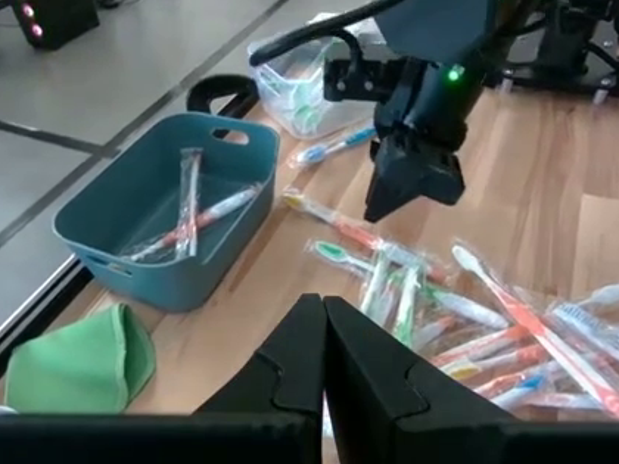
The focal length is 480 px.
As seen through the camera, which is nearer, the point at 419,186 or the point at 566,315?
the point at 419,186

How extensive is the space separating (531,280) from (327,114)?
308 millimetres

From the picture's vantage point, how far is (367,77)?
1.090 feet

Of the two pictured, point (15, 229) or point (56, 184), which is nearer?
point (15, 229)

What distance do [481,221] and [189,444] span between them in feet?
1.56

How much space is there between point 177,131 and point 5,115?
2552mm

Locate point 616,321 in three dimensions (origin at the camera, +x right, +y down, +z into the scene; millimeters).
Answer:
(236, 70, 380)

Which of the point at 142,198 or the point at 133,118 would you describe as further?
the point at 133,118

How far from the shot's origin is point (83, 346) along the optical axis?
37.1 cm

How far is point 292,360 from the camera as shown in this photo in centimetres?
7.3

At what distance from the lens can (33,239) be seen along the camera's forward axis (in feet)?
5.75

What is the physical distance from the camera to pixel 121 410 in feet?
1.14

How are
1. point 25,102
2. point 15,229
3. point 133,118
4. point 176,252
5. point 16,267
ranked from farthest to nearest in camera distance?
point 25,102, point 133,118, point 15,229, point 16,267, point 176,252

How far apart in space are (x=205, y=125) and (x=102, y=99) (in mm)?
2353

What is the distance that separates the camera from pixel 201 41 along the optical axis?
2.97 metres

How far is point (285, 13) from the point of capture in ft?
10.43

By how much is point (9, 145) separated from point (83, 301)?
2.30 metres

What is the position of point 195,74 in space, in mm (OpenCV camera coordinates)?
(-646, -887, 2663)

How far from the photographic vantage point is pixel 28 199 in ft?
6.38

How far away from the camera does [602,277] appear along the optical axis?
41.7 cm

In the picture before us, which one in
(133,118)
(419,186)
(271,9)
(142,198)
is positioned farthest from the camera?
(271,9)

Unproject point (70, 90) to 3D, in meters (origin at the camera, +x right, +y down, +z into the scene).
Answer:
(-1.375, -0.812, 2.653)

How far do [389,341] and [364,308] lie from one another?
1.029 ft
